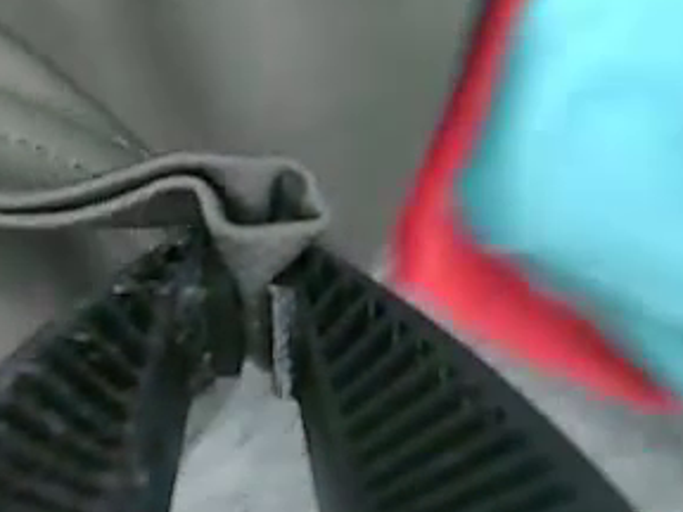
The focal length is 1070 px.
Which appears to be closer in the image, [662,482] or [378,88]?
[378,88]

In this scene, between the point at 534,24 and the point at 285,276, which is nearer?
the point at 285,276

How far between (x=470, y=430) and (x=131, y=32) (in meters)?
0.129

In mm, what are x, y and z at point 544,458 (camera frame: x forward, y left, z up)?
(99, -18, -18)

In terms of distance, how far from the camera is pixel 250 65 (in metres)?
0.207

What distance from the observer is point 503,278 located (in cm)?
22.6

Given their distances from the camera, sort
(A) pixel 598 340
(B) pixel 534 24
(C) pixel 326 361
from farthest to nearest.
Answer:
(A) pixel 598 340 > (B) pixel 534 24 > (C) pixel 326 361

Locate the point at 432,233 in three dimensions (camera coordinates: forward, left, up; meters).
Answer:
(0.222, -0.019, 0.005)

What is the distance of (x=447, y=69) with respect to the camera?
0.699 ft

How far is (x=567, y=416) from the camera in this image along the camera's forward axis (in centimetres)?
26.0

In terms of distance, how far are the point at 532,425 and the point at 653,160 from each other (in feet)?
0.377

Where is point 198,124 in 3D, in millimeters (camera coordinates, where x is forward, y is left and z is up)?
(212, 29, 26)

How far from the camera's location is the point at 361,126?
0.213 meters

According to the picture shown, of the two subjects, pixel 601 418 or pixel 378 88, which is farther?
pixel 601 418

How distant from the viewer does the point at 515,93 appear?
7.96 inches

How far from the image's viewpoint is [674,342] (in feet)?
0.719

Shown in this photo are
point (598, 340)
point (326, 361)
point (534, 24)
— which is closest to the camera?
point (326, 361)

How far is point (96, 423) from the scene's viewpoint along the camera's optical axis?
10.1 cm

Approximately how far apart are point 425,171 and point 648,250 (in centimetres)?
4.5

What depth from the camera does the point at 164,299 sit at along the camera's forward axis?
0.121 metres

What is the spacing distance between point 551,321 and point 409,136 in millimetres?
51

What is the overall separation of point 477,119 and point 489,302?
0.039m

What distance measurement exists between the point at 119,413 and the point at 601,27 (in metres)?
0.133
